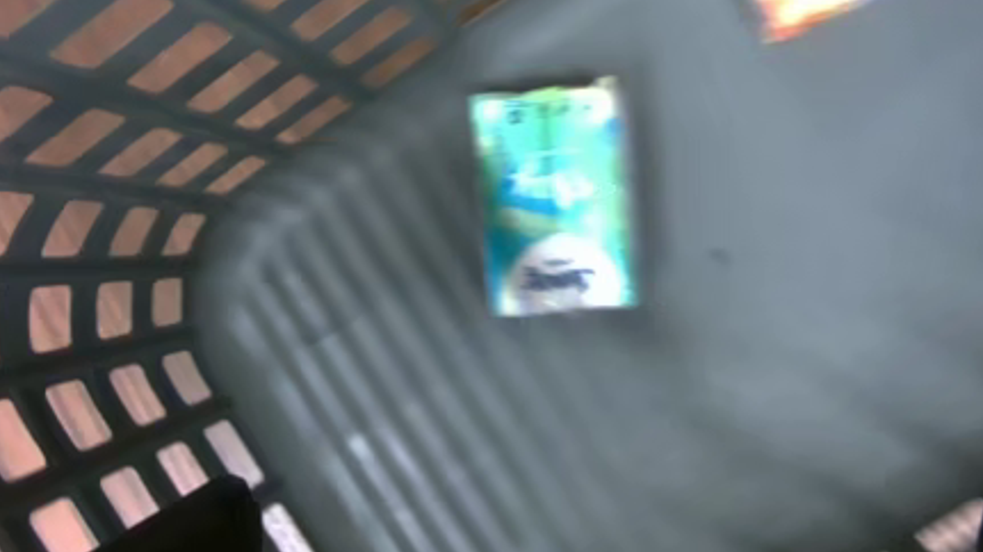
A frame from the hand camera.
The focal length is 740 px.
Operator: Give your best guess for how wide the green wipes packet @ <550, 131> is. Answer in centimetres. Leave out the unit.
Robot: 4.8
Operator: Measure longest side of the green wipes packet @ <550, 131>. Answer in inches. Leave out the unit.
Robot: 2.9
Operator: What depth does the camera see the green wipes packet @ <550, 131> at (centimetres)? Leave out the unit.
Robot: 24.2
